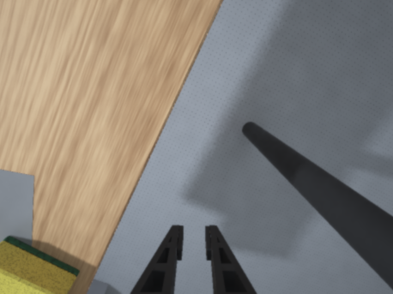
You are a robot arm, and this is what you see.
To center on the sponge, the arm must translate left.
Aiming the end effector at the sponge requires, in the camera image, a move down.
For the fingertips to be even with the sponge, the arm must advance 0.064 metres.
